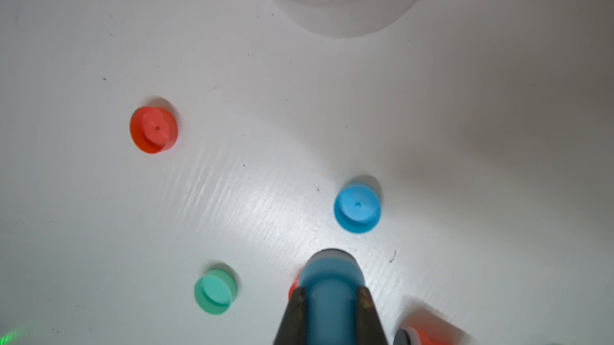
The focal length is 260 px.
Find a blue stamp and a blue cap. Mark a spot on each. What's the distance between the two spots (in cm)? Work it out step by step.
Blue stamp: pixel (328, 337), depth: about 7.0 cm
Blue cap: pixel (356, 207), depth: about 14.8 cm
Offset in the image plane: about 2.4 cm
Depth offset = 14.8 - 7.0 = 7.8 cm
Distance = sqrt(offset in the image plane^2 + depth offset^2) = sqrt(2.4^2 + 7.8^2) = 8.2 cm
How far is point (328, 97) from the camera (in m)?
0.15
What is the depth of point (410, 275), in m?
0.16
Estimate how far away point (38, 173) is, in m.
0.18
